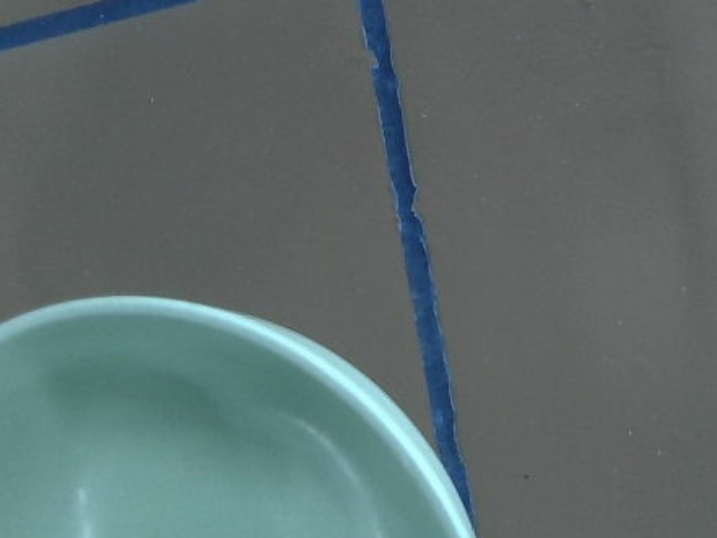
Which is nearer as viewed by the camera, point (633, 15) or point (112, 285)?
point (633, 15)

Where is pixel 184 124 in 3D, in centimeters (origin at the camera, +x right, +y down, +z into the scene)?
(-7.2, -6.0, 31.5)

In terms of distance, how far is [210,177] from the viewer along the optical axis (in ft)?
1.032

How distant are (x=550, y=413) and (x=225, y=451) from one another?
0.460 ft

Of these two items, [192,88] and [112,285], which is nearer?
[192,88]

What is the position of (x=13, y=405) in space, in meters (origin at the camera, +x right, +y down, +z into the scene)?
(-0.084, 0.033, 0.195)

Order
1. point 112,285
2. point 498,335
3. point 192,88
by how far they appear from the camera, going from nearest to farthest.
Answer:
point 498,335 < point 192,88 < point 112,285

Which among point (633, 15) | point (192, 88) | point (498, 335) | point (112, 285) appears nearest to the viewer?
point (633, 15)

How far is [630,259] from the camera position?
271mm

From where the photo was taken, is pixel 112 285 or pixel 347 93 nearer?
pixel 347 93

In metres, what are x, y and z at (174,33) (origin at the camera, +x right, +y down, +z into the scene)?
(-0.075, -0.097, 0.311)

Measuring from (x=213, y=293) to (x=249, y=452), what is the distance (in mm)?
134

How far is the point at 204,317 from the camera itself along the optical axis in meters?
0.186

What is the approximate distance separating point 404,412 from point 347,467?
11.4 cm

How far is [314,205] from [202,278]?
5.9 cm

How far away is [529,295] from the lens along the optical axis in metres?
0.283

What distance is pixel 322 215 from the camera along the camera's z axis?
0.303m

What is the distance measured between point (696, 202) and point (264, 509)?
0.180 meters

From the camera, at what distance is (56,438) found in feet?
0.653

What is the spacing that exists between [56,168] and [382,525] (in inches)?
8.91

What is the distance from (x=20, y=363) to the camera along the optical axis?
191mm

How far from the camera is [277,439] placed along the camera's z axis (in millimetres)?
195

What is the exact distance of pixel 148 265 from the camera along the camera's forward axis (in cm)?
32.8
